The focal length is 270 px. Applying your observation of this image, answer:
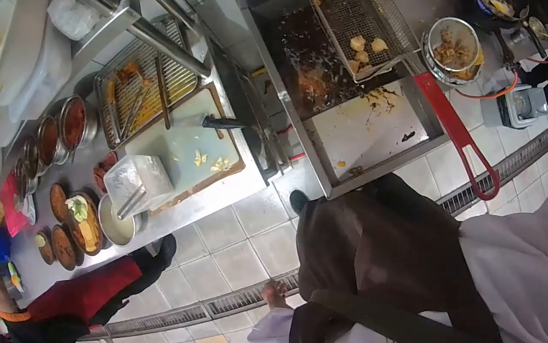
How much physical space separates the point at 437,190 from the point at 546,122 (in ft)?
3.986

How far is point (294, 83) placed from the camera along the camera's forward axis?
0.794 metres

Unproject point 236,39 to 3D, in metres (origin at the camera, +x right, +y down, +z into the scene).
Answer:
(-0.191, -0.582, 1.081)

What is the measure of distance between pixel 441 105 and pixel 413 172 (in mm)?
1207

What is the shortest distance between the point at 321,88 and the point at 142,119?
0.579 meters

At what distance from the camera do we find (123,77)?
0.745 m

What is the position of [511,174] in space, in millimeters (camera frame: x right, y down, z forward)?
(1677, 45, 1327)

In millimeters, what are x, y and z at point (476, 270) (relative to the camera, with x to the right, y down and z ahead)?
(166, 88, 163)

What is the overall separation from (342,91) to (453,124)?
469mm

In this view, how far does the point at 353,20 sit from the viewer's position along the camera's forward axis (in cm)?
59.4

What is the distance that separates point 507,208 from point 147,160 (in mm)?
2126

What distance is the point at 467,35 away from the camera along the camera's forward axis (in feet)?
2.140

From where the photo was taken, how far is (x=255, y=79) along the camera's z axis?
4.772ft

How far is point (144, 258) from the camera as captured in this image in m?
1.754

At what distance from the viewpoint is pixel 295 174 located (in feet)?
5.200

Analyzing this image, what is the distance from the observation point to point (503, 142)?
51.04 inches

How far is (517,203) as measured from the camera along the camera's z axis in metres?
1.292

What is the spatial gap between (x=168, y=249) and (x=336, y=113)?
158.8 centimetres
